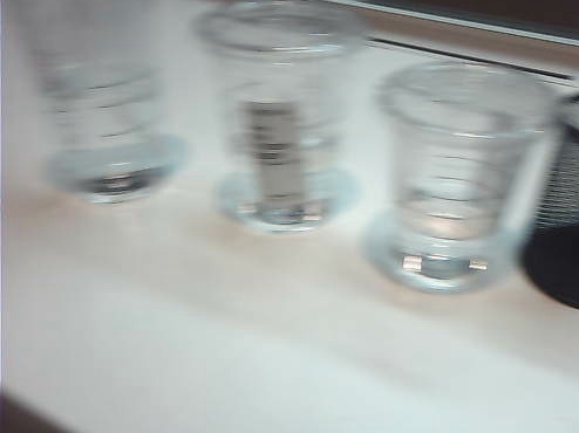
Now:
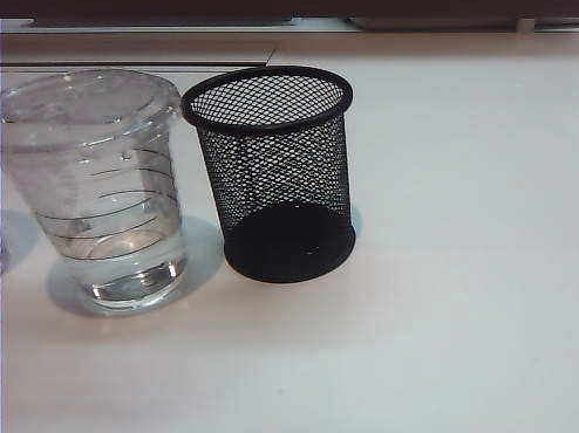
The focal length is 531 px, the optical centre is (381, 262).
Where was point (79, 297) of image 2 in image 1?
[385, 261]
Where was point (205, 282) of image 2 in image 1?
[498, 282]
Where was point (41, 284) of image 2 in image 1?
[355, 240]
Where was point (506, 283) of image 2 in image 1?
out of view
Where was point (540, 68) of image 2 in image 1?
out of view
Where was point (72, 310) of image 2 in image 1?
[380, 271]
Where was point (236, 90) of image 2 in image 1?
out of view
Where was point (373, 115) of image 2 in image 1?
out of view
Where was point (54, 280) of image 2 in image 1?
[366, 239]
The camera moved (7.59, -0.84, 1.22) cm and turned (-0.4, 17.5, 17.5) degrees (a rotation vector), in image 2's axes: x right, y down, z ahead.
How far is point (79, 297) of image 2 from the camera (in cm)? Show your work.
Same point in image 1: (385, 261)
Lens distortion: small
Corrected for the turn = (385, 261) rotated by (0.4, -17.5, -17.5) degrees = (220, 282)
Parallax in x = 220 − 79 = 141 px
Pixels from centre = 220 − 381 = -161 px
Depth = (focal length × move right − pixels from centre × move ahead) / parallax = (531 × 7.59 − (-161) × 1.22) / 141 = (4030.29 − (-196.42)) / 141 = 4226.71 / 141 = 30.0 cm
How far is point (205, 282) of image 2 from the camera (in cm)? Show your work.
Same point in image 1: (498, 282)
Lens distortion: small
Corrected for the turn = (498, 282) rotated by (0.4, -17.5, -17.5) degrees = (336, 267)
Parallax in x = 336 − 205 = 131 px
Pixels from centre = 336 − 381 = -45 px
Depth = (focal length × move right − pixels from centre × move ahead) / parallax = (531 × 7.59 − (-45) × 1.22) / 131 = (4030.29 − (-54.9)) / 131 = 4085.19 / 131 = 31.2 cm
